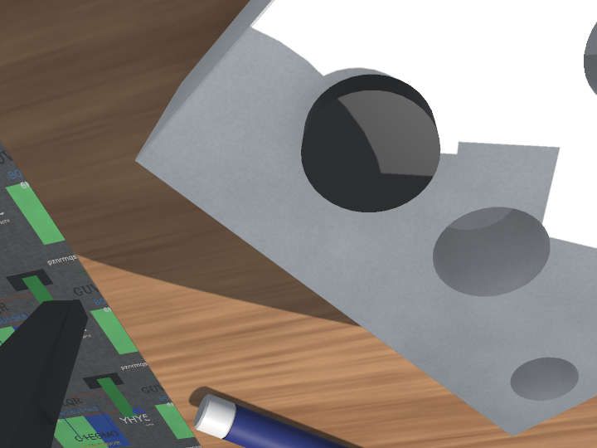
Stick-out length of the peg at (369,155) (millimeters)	9
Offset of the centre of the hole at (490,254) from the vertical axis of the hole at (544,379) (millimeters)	52
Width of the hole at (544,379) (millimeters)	19
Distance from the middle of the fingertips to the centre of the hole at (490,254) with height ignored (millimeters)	40
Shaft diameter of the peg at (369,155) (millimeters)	30
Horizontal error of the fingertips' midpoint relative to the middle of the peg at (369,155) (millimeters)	14
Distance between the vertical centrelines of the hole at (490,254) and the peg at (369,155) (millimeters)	46
